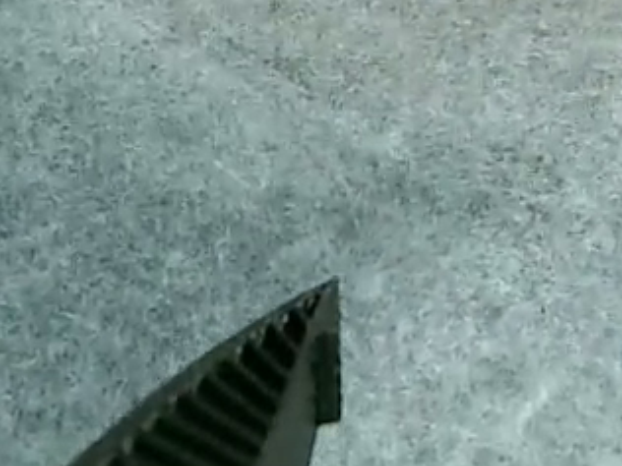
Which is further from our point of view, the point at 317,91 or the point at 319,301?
the point at 317,91

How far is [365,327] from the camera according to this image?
18.8 cm

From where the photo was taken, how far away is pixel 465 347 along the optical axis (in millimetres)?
188

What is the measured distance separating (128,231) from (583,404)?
103mm

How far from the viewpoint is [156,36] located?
21.2 centimetres

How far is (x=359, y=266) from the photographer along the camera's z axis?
19.4 centimetres

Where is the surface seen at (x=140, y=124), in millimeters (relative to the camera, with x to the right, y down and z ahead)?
(-38, -24, 203)

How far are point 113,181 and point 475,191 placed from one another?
0.081m

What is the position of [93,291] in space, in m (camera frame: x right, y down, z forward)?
(-0.044, 0.012, 0.188)

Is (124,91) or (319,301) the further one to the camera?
(124,91)

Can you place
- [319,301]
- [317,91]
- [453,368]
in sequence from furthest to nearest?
[317,91]
[453,368]
[319,301]

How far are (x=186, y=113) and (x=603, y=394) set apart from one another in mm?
111

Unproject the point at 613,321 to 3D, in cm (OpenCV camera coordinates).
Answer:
(6.7, 2.0, 19.3)

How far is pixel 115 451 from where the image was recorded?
96 millimetres

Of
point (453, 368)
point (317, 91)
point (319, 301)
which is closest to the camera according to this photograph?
point (319, 301)

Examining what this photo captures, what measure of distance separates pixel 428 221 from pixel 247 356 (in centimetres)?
9.1

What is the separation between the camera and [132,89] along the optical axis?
0.676ft

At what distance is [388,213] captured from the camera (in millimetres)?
199

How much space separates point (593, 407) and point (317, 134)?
0.086 m

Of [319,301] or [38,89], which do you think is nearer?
[319,301]

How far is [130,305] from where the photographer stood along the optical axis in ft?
0.616

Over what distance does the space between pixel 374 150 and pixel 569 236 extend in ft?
0.162

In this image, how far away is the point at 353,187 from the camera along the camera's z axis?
0.201 m
